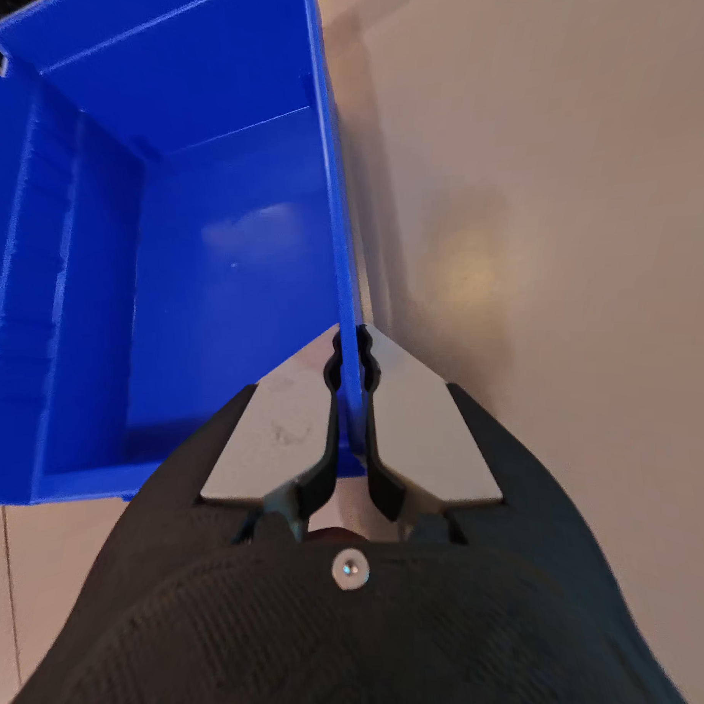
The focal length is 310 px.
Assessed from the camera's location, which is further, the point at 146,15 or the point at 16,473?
the point at 146,15

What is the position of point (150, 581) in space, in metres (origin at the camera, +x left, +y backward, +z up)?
(0.034, -0.051, -0.038)

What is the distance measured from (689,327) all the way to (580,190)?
0.099 meters

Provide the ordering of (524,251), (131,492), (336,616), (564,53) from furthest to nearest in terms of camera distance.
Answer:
(564,53) → (524,251) → (131,492) → (336,616)

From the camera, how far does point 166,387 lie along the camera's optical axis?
22.6 cm

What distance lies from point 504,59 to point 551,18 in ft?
0.139

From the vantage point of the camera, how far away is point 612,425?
0.161m

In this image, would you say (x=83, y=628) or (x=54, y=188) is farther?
(x=54, y=188)

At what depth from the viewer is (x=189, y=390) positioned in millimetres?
221

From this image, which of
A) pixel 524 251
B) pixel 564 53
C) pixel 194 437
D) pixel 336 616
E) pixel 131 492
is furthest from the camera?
pixel 564 53

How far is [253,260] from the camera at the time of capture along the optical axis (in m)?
0.233

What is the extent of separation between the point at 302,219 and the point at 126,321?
6.18 inches

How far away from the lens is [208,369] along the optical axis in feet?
0.726

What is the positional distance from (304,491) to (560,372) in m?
0.165

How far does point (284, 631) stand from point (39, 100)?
0.332 m

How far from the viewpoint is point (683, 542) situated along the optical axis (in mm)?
144

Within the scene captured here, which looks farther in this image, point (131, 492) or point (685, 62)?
point (685, 62)

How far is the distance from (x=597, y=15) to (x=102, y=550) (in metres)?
0.377

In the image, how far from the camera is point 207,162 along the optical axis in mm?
265

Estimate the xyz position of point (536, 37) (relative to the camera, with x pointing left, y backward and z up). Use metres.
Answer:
(-0.132, -0.221, 0.224)

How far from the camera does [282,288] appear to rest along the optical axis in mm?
223

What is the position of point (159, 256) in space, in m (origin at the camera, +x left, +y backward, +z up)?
(0.158, -0.255, 0.078)

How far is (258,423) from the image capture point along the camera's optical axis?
0.268 ft
